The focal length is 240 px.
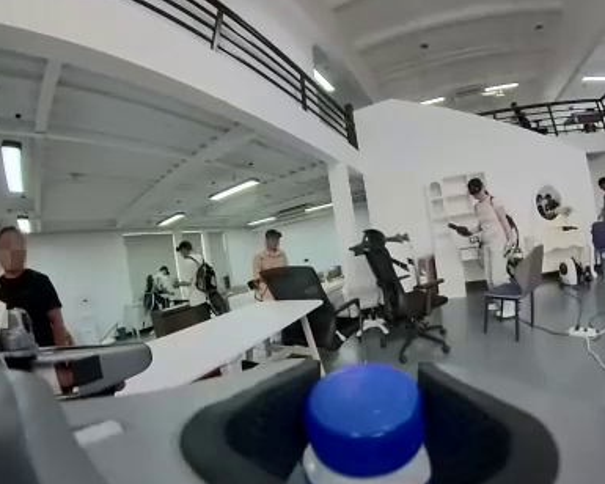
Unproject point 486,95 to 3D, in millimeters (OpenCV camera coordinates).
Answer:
(5659, -4985, 5505)

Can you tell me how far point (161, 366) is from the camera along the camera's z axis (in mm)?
830

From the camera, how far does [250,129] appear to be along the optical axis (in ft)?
8.39

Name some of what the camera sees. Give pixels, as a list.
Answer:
- blue-capped plastic bottle (365, 473)

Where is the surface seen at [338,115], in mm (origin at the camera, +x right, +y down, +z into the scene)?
(605, -2451, 4274)

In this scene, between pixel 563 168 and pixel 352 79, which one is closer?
pixel 563 168

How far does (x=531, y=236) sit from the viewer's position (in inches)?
100.32

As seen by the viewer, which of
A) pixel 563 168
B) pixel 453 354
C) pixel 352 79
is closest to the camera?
pixel 453 354

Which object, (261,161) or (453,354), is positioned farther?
(261,161)

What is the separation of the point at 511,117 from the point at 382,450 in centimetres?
682.6

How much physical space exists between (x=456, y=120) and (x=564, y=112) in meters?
3.54

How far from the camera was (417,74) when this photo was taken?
558.6 cm

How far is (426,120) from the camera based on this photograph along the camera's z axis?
135.23 inches

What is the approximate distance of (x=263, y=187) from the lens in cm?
515.6

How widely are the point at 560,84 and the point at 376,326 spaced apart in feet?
28.01

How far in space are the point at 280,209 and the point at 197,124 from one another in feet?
12.24

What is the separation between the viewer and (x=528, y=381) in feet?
3.00

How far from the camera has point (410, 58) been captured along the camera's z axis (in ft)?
16.51
